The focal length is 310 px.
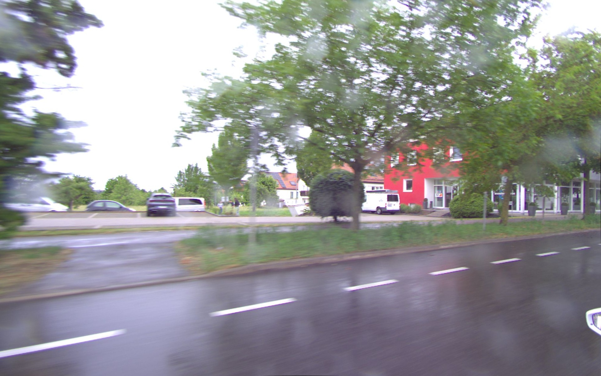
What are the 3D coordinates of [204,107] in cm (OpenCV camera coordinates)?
(-219, -175, 684)

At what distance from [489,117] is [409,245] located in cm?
406

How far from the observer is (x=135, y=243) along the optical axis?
758cm

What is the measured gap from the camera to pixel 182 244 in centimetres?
752

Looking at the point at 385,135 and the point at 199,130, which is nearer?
the point at 199,130

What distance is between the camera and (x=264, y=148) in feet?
23.7

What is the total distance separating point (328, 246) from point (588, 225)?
14.0 metres

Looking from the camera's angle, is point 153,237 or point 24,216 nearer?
point 24,216

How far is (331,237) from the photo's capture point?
728cm

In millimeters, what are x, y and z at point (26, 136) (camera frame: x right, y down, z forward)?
(-4799, -901, 5353)

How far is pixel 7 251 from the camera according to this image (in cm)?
598

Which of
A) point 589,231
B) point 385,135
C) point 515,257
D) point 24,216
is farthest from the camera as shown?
point 589,231

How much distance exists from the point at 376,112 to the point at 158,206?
17.5m

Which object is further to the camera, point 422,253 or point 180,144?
point 422,253

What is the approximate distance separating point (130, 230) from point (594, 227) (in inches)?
741

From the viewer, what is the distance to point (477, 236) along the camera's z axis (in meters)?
9.43

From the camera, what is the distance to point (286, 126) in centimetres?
797

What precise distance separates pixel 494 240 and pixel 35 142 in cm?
1144

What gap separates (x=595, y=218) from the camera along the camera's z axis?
15.0 m

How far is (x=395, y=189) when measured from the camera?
1381 inches

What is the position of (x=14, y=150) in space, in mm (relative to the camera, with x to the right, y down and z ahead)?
(-5253, -688, 5622)

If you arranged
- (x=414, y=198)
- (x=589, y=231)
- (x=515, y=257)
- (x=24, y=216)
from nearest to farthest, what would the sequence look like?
(x=24, y=216), (x=515, y=257), (x=589, y=231), (x=414, y=198)

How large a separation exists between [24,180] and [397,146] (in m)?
9.71
